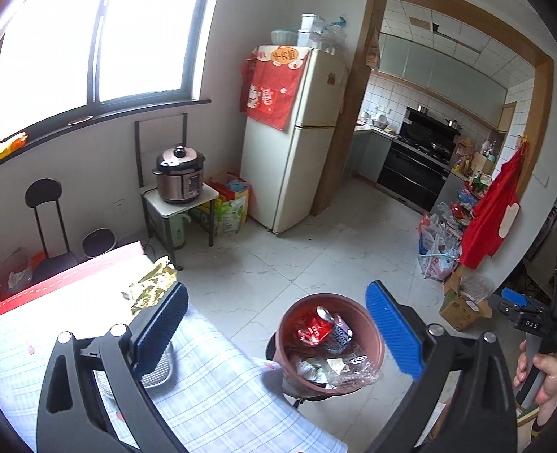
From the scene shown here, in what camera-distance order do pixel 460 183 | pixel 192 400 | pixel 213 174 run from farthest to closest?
pixel 460 183, pixel 213 174, pixel 192 400

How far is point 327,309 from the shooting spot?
53.7cm

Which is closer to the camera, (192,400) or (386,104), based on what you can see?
(192,400)

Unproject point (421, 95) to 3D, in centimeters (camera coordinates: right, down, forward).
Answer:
(211.8, -191.5, 235.6)

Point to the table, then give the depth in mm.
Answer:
(213,398), 264 mm

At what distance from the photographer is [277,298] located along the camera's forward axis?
4.287ft

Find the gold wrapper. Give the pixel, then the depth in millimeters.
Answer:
(151,288), 382 millimeters

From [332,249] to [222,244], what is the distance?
86.6cm

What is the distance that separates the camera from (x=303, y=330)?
486 mm

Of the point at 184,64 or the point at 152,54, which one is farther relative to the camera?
the point at 184,64

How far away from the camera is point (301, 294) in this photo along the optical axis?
1.359 metres

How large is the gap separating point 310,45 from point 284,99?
404mm

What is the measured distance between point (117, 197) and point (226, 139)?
914mm

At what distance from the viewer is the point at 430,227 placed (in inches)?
77.52

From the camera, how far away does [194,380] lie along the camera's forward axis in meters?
0.283

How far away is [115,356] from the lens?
1.92 inches

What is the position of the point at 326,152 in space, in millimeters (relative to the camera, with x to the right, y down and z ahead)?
(382, -584, 1661)

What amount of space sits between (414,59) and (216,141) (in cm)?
289.0

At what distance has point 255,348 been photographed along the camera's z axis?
102.6 cm
